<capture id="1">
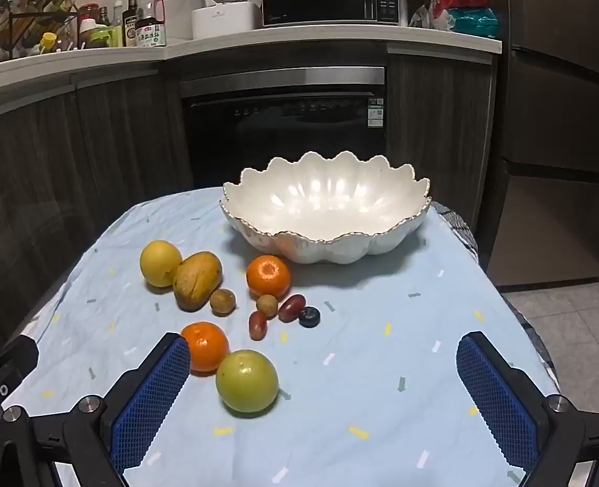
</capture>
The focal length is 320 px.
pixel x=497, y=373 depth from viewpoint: 7 centimeters
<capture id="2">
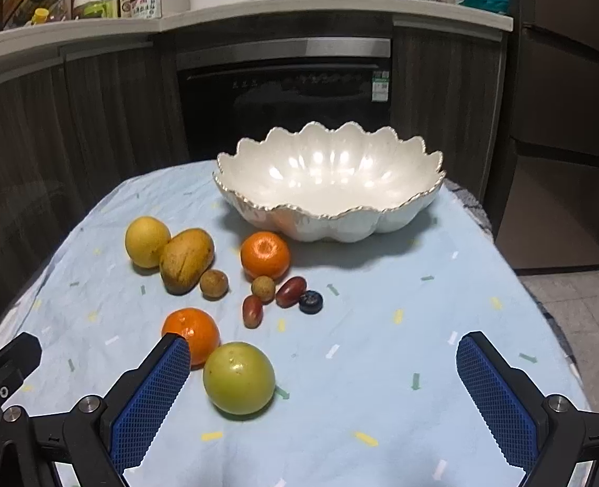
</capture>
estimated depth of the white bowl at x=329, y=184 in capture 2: 46 centimeters
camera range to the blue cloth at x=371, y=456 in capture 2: 16 centimeters
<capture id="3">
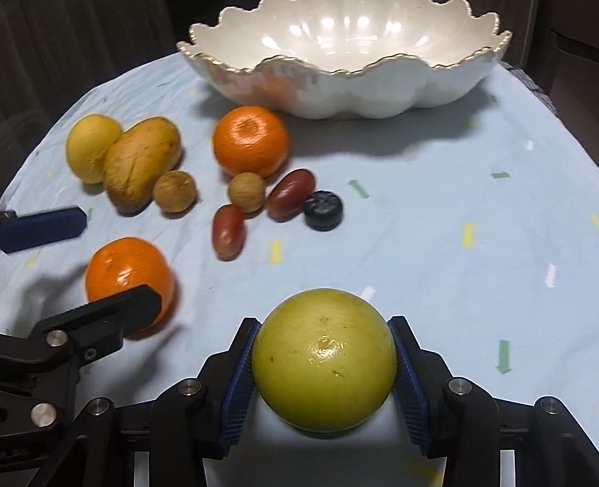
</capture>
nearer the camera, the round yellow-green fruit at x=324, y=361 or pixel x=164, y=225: the round yellow-green fruit at x=324, y=361
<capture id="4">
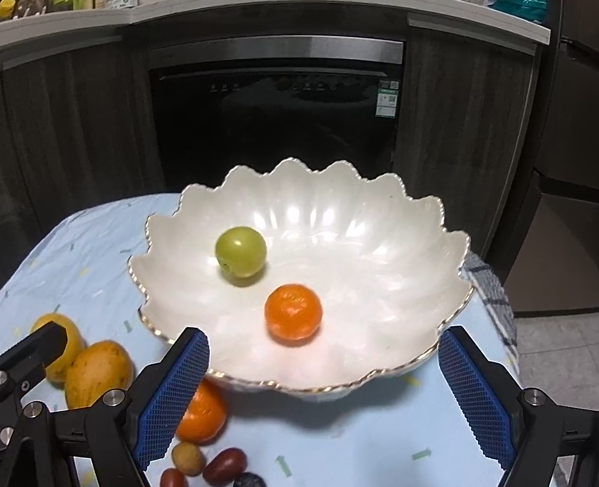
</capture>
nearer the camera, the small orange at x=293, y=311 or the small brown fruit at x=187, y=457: the small brown fruit
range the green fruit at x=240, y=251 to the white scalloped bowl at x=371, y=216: 15 centimeters
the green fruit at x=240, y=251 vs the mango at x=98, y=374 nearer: the mango
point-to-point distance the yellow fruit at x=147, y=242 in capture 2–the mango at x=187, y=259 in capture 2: 5 centimeters
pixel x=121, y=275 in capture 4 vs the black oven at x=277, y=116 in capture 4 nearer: pixel x=121, y=275 in capture 4
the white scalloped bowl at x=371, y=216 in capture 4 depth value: 35 centimeters
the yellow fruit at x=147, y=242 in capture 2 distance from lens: 30 centimeters
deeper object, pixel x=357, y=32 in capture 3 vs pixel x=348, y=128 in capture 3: pixel x=357, y=32 in capture 3
